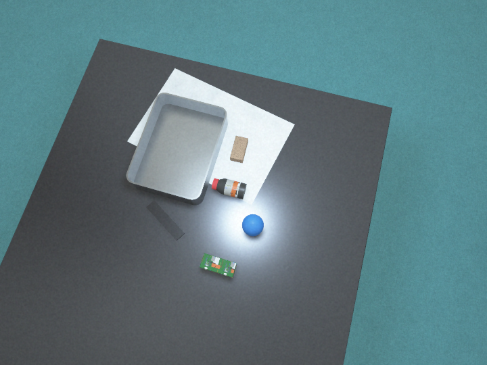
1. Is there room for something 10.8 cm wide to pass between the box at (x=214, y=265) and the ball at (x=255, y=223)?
no
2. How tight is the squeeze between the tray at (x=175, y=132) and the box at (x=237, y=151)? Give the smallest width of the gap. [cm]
approximately 3.4 cm
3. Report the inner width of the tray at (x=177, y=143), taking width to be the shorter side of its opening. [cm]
approximately 19.5 cm
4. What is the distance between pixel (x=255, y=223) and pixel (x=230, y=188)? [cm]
approximately 11.5 cm
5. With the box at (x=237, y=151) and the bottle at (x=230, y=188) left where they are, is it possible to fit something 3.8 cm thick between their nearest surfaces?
yes
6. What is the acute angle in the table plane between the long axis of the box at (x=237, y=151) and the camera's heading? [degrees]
approximately 17 deg
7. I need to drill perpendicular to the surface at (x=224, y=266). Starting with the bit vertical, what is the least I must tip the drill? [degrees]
approximately 0 deg
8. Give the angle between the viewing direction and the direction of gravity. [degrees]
approximately 16 deg
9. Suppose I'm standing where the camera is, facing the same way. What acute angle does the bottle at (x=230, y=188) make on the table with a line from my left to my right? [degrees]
approximately 15 deg
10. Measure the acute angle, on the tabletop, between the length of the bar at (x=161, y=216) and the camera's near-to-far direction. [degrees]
approximately 41 deg
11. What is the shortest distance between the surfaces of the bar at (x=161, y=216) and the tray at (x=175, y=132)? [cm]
approximately 1.7 cm
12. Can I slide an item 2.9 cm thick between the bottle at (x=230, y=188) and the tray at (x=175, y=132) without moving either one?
no
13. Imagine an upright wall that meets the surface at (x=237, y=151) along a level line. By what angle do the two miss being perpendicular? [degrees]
approximately 0 deg
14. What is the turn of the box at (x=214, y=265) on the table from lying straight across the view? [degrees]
approximately 17 deg
